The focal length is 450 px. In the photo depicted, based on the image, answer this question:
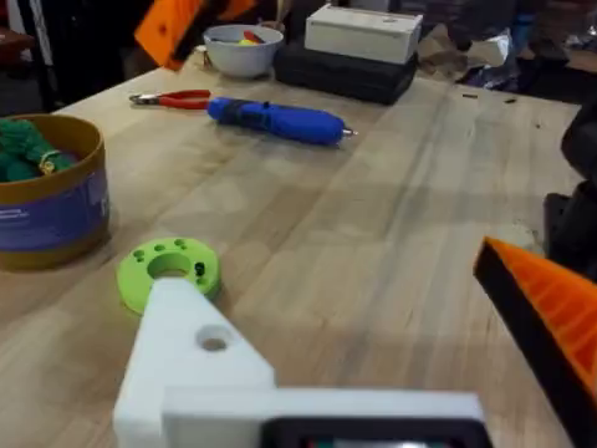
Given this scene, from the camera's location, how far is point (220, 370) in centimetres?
12.1

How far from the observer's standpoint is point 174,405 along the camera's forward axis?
0.330 feet

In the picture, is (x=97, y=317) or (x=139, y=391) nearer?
(x=139, y=391)

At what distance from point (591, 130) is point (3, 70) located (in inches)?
164.49

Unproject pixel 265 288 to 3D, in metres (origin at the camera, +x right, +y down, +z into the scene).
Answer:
(-0.030, 0.058, 0.407)

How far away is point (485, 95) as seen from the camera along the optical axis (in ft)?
2.904

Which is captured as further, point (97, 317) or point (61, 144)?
point (61, 144)

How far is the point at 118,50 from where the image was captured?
7.379 feet

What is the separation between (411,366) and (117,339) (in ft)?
0.750

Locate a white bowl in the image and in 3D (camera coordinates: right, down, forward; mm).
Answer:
[239, 51], at (-106, -307, 805)

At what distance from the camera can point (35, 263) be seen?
394mm

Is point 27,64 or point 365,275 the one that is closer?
point 365,275

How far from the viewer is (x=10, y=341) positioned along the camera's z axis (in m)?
0.336

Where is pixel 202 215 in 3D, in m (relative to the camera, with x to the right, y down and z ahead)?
(-0.106, -0.009, 0.490)

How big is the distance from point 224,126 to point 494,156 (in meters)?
0.395

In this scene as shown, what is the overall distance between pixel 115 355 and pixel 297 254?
19.2 centimetres

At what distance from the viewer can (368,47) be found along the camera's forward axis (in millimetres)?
805

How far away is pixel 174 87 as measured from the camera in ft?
2.669
